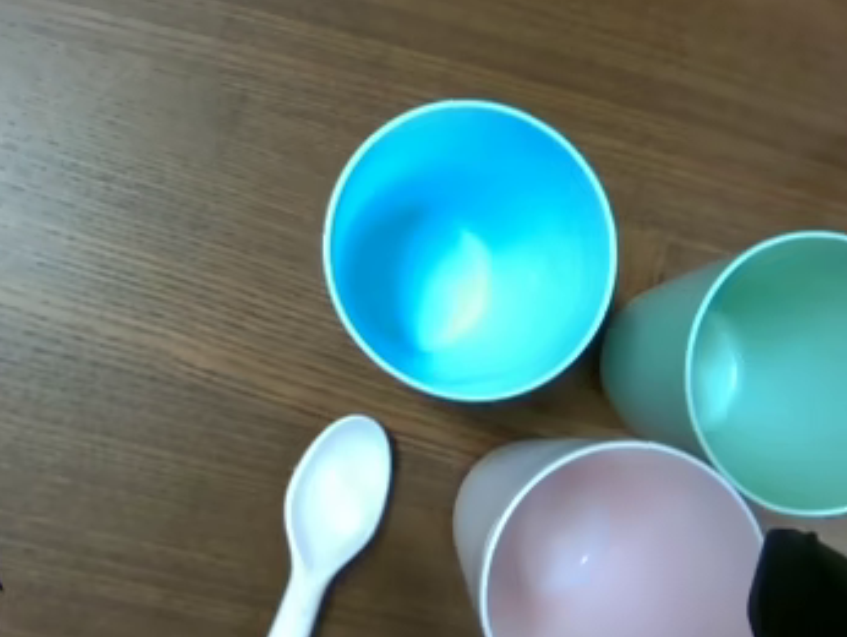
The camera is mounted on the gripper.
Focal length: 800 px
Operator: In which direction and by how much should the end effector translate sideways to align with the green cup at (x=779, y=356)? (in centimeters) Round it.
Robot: right by 14 centimeters
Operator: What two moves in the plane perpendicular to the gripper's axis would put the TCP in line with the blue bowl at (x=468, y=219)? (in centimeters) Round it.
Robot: right by 3 centimeters and down by 3 centimeters
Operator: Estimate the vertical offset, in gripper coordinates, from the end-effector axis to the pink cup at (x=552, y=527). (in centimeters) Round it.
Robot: down by 13 centimeters
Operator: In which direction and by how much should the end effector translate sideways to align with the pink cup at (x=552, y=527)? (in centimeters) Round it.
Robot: right by 6 centimeters
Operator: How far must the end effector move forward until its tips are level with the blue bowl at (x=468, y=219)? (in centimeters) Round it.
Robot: 19 centimeters
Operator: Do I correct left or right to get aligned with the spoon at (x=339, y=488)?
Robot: left
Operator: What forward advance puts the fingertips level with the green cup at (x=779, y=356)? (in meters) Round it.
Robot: 0.17 meters
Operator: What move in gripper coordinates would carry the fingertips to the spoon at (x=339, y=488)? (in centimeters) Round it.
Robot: left by 1 centimeter, down by 11 centimeters and forward by 14 centimeters
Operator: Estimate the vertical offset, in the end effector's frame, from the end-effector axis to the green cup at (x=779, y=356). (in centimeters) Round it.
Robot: down by 7 centimeters
